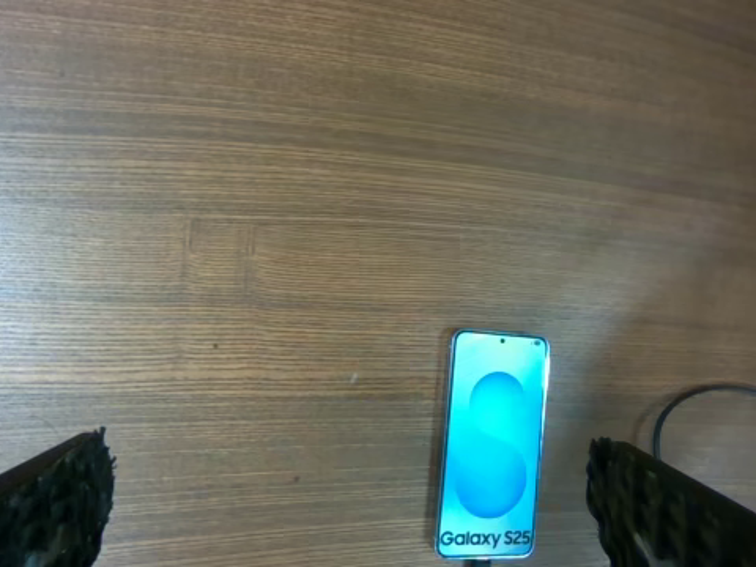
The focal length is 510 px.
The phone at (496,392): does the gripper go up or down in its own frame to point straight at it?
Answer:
down
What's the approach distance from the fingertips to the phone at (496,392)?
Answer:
0.199 metres
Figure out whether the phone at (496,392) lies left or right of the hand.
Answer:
right
